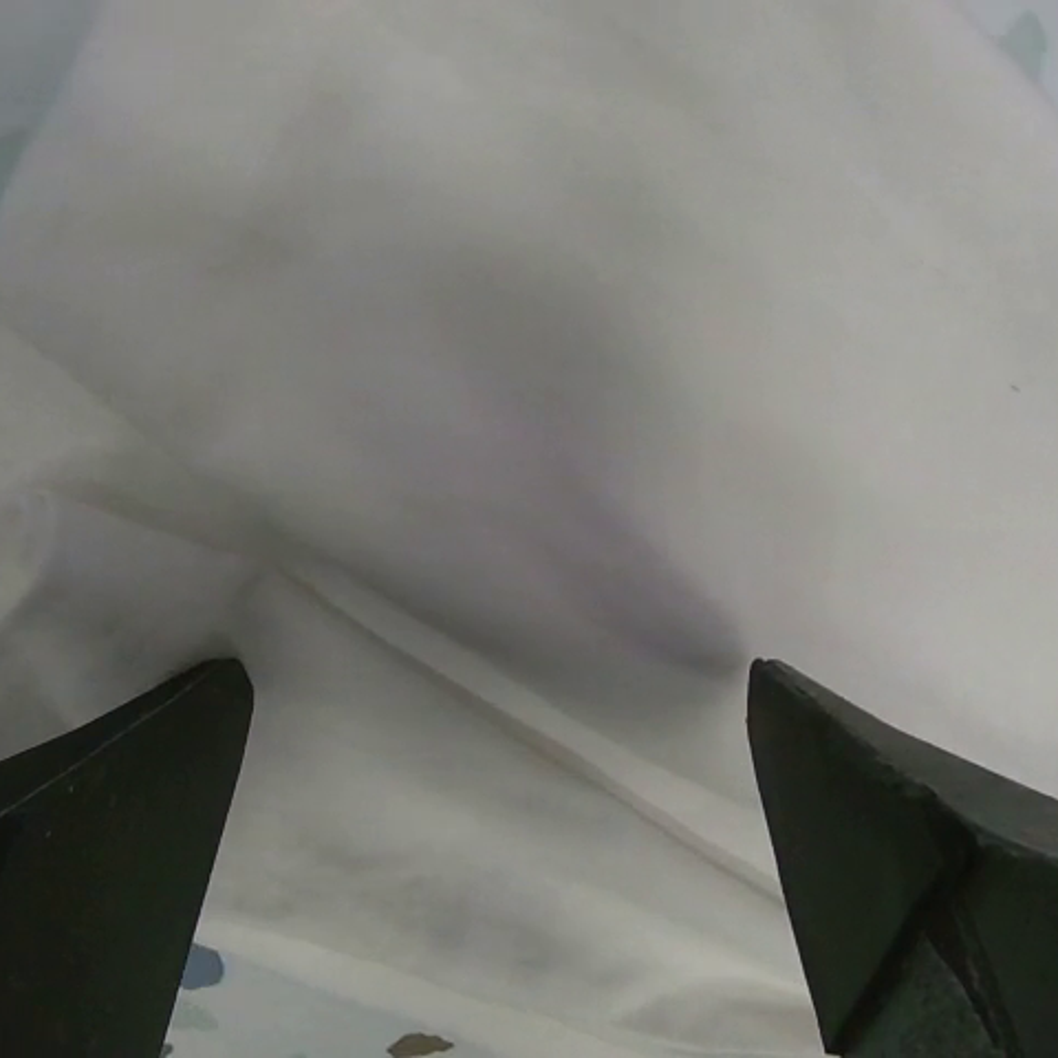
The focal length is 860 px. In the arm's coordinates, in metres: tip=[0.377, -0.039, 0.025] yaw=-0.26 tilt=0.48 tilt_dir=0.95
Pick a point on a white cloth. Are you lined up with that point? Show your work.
White cloth: pixel (662, 342)
Spot straight below the gripper: (483, 639)
Gap right in the image ≈ 0.030 m
Gap up in the image ≈ 0.055 m
Image right, in the arm's axes = (cos(yaw), sin(yaw)) = (cos(-0.26), sin(-0.26)) = (0.966, -0.257)
Image up, in the arm's axes = (-sin(yaw), cos(yaw)) = (0.257, 0.966)
Move = gap right × image right + gap up × image up = 0.030 × (0.966, -0.257) + 0.055 × (0.257, 0.966) = (0.043, 0.045) m
New position = tip + move = (0.377, -0.039) + (0.043, 0.045) = (0.420, 0.006) m
Length of the move = √(0.043² + 0.045²) = 0.062 m
Lined up (within 0.02 m)? 0.062 ≥ 0.02, so no
